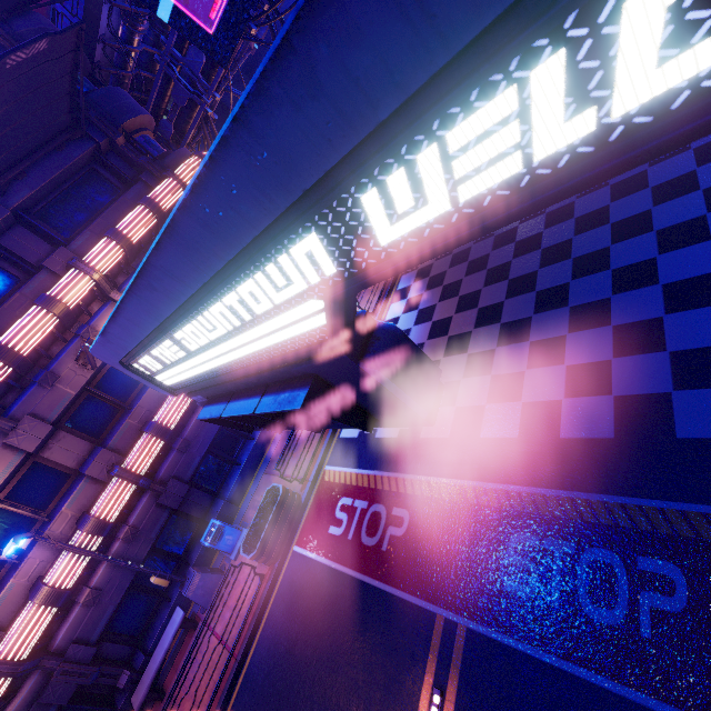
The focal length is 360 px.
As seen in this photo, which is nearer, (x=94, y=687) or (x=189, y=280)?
(x=189, y=280)

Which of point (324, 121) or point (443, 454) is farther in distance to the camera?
point (443, 454)

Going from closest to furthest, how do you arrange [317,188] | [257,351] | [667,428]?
[317,188] < [257,351] < [667,428]

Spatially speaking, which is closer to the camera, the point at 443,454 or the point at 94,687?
the point at 443,454

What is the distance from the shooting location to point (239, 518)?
45.3ft

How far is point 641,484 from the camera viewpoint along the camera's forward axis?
5.98 metres

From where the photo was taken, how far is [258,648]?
969 centimetres

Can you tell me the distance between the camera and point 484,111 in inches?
29.5

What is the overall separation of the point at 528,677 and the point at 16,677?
1246 cm

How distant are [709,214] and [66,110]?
1868cm

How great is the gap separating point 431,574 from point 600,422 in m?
4.66

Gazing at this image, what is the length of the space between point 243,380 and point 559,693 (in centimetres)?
668

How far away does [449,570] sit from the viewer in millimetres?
7359

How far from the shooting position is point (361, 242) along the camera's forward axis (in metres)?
1.17

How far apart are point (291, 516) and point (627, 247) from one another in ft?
39.8

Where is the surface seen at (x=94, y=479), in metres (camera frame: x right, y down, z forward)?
(-8.46, 4.02, 11.54)

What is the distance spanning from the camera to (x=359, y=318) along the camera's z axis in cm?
183

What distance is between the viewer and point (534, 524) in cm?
675

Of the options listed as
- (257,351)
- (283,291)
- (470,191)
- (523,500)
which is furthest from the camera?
(523,500)

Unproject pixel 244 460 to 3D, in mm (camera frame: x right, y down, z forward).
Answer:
(-4637, 4404, 14914)

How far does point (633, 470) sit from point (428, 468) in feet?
14.3

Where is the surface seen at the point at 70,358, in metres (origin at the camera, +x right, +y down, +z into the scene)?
(-9.32, 0.09, 11.62)

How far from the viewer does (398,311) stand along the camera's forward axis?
15016 mm
